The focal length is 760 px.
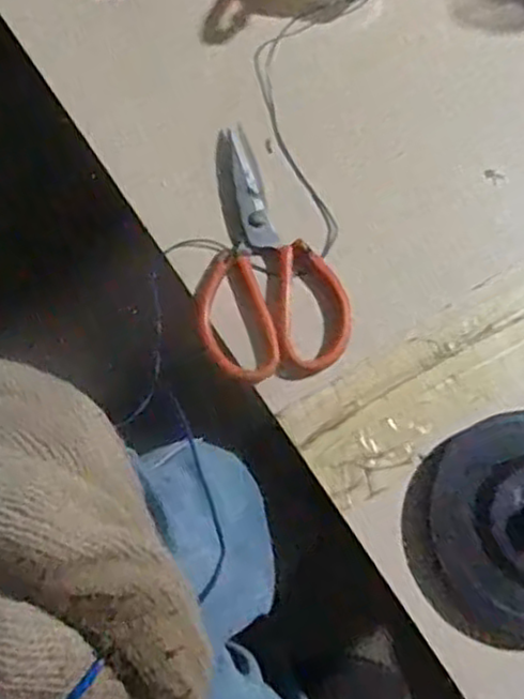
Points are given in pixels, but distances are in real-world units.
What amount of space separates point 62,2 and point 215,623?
0.504 m

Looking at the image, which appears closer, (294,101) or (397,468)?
(397,468)

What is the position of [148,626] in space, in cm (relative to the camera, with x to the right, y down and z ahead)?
(-2.3, 5.6, 15.2)

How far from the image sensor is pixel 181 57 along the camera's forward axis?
0.611 m

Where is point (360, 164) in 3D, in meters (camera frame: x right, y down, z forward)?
(0.073, -0.142, 0.595)

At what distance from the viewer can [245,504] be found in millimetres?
495

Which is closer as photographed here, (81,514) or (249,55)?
(81,514)

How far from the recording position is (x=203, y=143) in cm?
58.4

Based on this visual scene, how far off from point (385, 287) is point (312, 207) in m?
0.081

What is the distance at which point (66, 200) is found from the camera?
23.09 inches

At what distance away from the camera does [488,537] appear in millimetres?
514

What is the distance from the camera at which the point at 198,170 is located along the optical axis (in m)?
0.578

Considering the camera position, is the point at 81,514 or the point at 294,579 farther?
the point at 294,579

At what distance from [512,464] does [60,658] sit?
1.407ft

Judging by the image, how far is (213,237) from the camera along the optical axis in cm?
56.5

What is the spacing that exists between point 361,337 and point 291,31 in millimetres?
262

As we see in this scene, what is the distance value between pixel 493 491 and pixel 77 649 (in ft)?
1.366

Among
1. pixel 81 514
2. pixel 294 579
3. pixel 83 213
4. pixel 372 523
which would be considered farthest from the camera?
pixel 294 579

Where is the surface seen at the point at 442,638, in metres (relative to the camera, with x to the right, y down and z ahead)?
(0.112, 0.185, 0.507)

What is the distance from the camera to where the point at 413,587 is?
1.692ft

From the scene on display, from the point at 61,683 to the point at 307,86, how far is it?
1.793ft

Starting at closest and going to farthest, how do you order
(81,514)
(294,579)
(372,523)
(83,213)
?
(81,514), (372,523), (83,213), (294,579)

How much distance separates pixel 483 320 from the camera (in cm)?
57.0
